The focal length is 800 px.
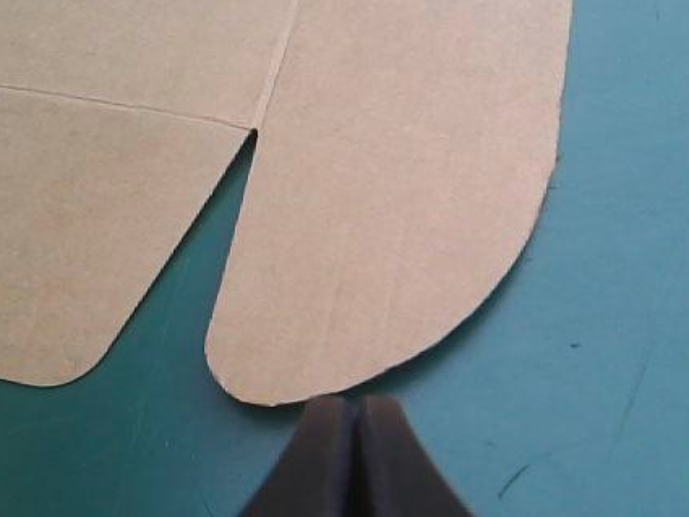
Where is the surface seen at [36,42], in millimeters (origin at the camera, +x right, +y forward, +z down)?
(-100, 260, -70)

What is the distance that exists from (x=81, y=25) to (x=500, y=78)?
136mm

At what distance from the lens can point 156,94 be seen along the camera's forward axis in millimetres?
248

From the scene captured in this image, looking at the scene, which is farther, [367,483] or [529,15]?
[529,15]

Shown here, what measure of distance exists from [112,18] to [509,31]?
0.422 feet

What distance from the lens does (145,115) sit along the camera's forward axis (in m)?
0.245

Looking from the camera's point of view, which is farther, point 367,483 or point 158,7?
point 158,7

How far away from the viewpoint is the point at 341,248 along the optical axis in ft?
0.723

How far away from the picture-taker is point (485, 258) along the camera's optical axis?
0.702 feet

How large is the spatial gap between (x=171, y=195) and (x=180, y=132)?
22mm

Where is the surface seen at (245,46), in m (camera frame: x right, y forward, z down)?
(-0.031, 0.254, -0.068)

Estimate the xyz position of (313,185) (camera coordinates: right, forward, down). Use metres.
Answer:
(-0.009, 0.230, -0.021)

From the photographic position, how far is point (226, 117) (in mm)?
243

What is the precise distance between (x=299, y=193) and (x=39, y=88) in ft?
0.305

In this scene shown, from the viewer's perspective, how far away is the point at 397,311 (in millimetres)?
211

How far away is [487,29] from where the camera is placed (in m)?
0.250

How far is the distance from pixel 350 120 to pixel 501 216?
0.054 meters

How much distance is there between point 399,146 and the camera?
0.234 m

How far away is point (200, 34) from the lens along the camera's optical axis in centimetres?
25.7

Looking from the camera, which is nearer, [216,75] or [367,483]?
[367,483]

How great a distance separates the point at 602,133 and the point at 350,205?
0.074m
